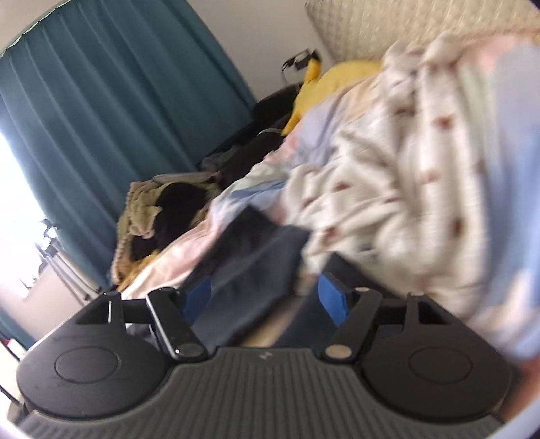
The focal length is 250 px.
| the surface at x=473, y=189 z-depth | 6.8 inches |
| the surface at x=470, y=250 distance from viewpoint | 6.3 inches |
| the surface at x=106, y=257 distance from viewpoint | 56.2 inches |
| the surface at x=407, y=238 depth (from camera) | 8.0 inches |
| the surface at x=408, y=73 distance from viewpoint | 10.7 inches |
